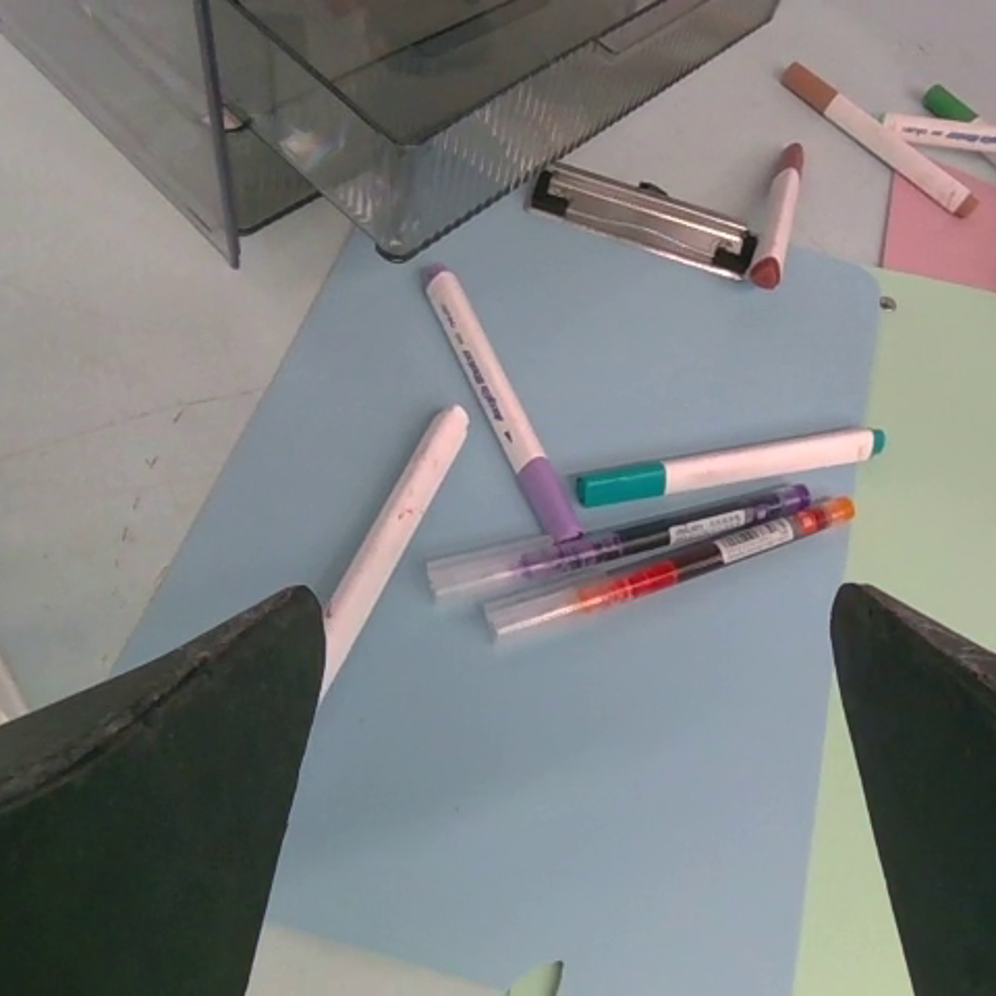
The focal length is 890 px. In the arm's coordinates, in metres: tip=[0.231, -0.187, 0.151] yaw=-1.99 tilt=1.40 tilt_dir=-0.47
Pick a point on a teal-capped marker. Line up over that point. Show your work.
Teal-capped marker: pixel (652, 478)
Going straight down, the gripper lands at: (464, 782)
Gap right in the picture ≈ 0.059 m
Gap up in the picture ≈ 0.104 m
Picture right, in the arm's axes = (cos(yaw), sin(yaw)) = (cos(-1.99), sin(-1.99)) = (-0.407, -0.913)
Picture up, in the arm's axes = (-sin(yaw), cos(yaw)) = (0.913, -0.407)
Move = gap right × picture right + gap up × picture up = 0.059 × (-0.407, -0.913) + 0.104 × (0.913, -0.407) = (0.071, -0.096) m
Goal = tip + move = (0.231, -0.187) + (0.071, -0.096) = (0.302, -0.283) m
Distance to move = √(0.071² + (-0.096)²) = 0.119 m
Lined up to begin with (within 0.02 m)? 0.119 ≥ 0.02, so no
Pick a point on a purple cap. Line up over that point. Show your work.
Purple cap: pixel (536, 478)
Going straight down, the gripper lands at: (464, 782)
Gap right in the picture ≈ 0.018 m
Gap up in the picture ≈ 0.101 m
Picture right, in the arm's axes = (cos(yaw), sin(yaw)) = (cos(-1.99), sin(-1.99)) = (-0.407, -0.913)
Picture up, in the arm's axes = (-sin(yaw), cos(yaw)) = (0.913, -0.407)
Move = gap right × picture right + gap up × picture up = 0.018 × (-0.407, -0.913) + 0.101 × (0.913, -0.407) = (0.085, -0.058) m
Goal = tip + move = (0.231, -0.187) + (0.085, -0.058) = (0.316, -0.245) m
Distance to move = √(0.085² + (-0.058)²) = 0.103 m
Lined up to begin with (within 0.02 m)? 0.103 ≥ 0.02, so no
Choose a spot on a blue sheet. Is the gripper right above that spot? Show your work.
Blue sheet: pixel (555, 810)
Going straight down, the gripper lands at: (464, 782)
Gap right in the picture ≈ 0.027 m
Gap up in the picture ≈ -0.007 m
Picture right, in the arm's axes = (cos(yaw), sin(yaw)) = (cos(-1.99), sin(-1.99)) = (-0.407, -0.913)
Picture up, in the arm's axes = (-sin(yaw), cos(yaw)) = (0.913, -0.407)
Move = gap right × picture right + gap up × picture up = 0.027 × (-0.407, -0.913) + (-0.007) × (0.913, -0.407) = (-0.017, -0.022) m
Goal = tip + move = (0.231, -0.187) + (-0.017, -0.022) = (0.214, -0.209) m
Distance to move = √((-0.017)² + (-0.022)²) = 0.028 m
Lined up (within 0.02 m)? 0.028 ≥ 0.02, so no
